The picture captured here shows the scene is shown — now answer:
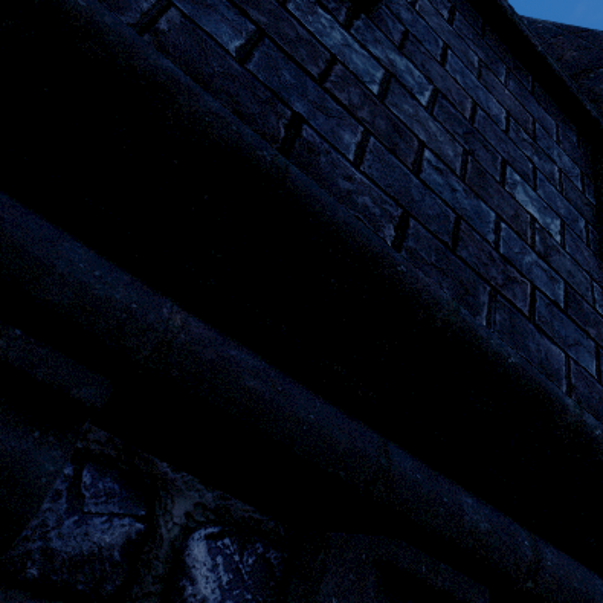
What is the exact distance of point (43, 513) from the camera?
103 centimetres

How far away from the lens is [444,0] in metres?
1.90

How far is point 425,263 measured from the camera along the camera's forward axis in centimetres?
126

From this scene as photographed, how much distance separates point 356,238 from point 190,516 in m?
0.77

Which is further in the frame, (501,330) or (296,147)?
(501,330)

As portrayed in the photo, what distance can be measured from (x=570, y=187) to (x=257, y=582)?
6.23 ft

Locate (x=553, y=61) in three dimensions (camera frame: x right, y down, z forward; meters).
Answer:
(1.16, -1.11, 2.20)

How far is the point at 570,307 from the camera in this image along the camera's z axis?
1683 millimetres

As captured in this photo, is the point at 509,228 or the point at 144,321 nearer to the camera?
the point at 144,321

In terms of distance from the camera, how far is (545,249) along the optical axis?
1715 mm

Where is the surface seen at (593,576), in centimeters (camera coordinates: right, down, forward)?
(81, 76, 141)

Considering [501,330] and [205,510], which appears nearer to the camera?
[205,510]

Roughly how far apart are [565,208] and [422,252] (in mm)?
1042

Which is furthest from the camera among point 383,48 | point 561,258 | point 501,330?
point 561,258

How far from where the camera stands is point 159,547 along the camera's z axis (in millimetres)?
1146

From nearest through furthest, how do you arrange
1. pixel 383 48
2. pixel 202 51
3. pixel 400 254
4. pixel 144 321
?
pixel 144 321, pixel 202 51, pixel 400 254, pixel 383 48

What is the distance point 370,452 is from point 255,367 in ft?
1.02

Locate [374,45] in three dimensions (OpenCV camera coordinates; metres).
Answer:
(0.22, -0.79, 1.45)

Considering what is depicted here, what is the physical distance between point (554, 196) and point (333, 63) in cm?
114

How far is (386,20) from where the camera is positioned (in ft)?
5.09

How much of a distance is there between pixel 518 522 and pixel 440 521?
1.39ft

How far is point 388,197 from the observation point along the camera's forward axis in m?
1.25

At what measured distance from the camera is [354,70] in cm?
134
